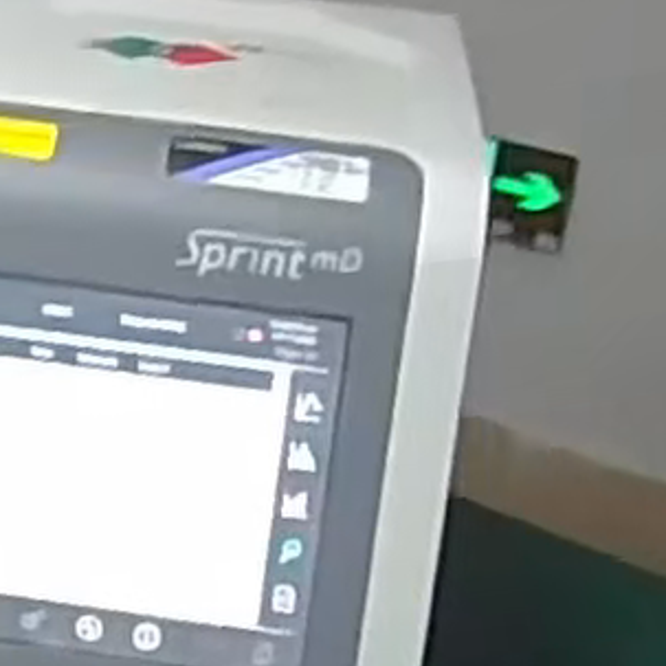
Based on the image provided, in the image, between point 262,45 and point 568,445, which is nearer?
point 262,45

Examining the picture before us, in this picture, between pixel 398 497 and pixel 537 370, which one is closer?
pixel 398 497

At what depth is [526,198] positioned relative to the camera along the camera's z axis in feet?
6.881

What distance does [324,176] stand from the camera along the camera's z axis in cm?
53.1

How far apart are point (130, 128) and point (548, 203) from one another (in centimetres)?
160.4

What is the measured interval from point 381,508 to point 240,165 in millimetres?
124

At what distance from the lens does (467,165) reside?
1.761ft

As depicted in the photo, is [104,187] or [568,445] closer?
[104,187]

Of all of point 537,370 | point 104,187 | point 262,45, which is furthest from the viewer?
point 537,370

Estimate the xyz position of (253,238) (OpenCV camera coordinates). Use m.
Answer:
(-0.026, -0.031, 0.524)

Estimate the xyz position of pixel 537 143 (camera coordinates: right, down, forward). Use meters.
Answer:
(0.255, -0.238, 2.048)

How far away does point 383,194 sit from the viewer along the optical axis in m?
0.529

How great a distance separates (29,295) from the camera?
0.527 metres

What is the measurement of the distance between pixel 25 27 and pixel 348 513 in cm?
25.5

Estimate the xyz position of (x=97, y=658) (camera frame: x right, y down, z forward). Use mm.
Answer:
(-82, 114, 546)

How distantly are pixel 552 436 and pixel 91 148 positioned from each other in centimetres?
170.9

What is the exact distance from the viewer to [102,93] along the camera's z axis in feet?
1.954

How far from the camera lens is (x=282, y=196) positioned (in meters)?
0.528

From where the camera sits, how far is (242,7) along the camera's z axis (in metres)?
0.702

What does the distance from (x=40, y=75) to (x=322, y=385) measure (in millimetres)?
172

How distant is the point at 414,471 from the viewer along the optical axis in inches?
21.02

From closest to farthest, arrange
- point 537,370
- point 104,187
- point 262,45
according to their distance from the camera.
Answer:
point 104,187, point 262,45, point 537,370

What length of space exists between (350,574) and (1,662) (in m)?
0.127
